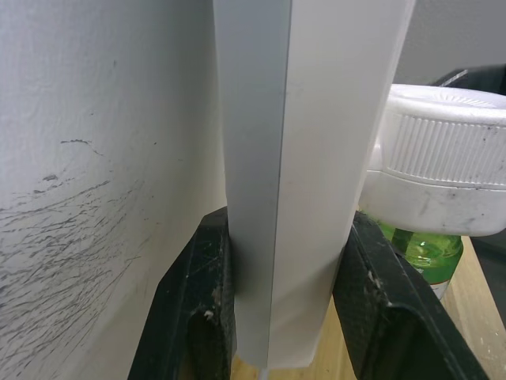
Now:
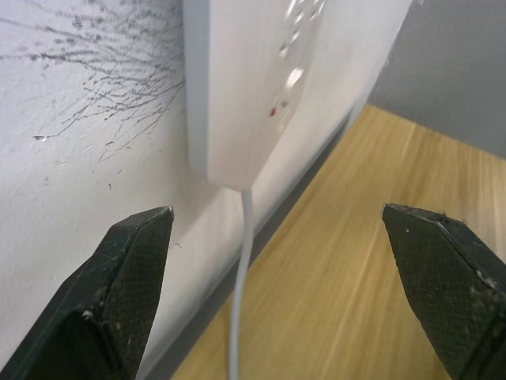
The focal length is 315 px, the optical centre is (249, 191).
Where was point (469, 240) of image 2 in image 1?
on the gripper
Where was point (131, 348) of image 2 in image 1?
on the gripper
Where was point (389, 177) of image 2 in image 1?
hidden
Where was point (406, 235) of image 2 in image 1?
on the gripper
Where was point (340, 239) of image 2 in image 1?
hidden
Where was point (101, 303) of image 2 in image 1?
on the gripper
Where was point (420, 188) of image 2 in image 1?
hidden
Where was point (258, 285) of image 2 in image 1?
out of view
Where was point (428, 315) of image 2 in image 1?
on the gripper
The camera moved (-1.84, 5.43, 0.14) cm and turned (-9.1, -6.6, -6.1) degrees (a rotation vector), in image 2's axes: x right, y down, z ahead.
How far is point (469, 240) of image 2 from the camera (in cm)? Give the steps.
Same point in image 1: it moves with the camera, so can't triangulate
Estimated depth ≈ 7.1 cm
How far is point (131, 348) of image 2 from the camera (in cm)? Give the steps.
Same point in image 1: it moves with the camera, so can't triangulate
Estimated depth ≈ 7.0 cm
